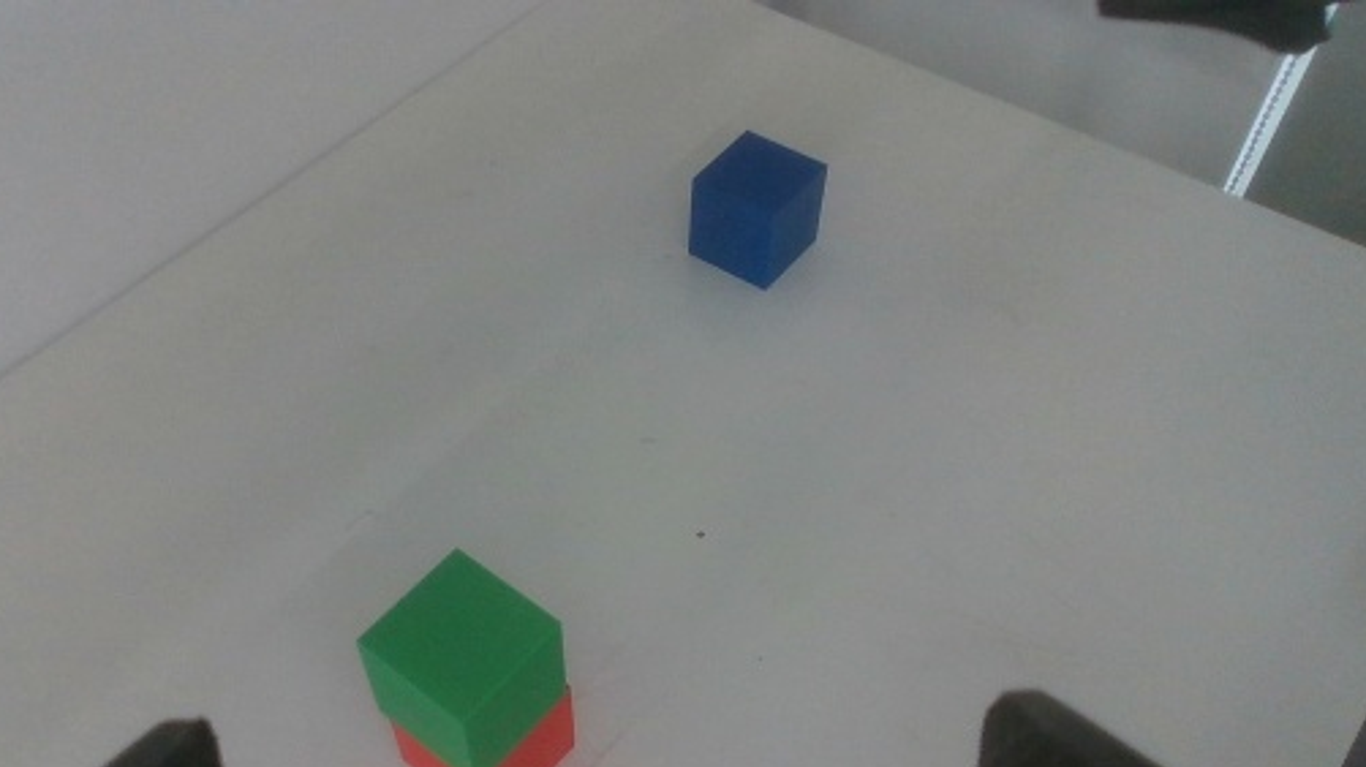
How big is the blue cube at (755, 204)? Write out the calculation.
True span ≈ 7.2 cm
Opposite edges: (726, 271), (783, 144)
Span in the image = √((783 − 726)² + (271 − 144)²) = 139 px
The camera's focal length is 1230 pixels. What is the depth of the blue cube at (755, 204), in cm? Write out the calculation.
Distance = focal length × true span / span in the image = 1230 × 7.2 / 139 = 63.7 cm
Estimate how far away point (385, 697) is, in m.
0.446
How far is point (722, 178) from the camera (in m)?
0.647
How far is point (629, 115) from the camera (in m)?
0.774
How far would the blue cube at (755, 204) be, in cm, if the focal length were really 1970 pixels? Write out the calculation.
Distance = focal length × true span / span in the image = 1970 × 7.2 / 139 = 102.0 cm
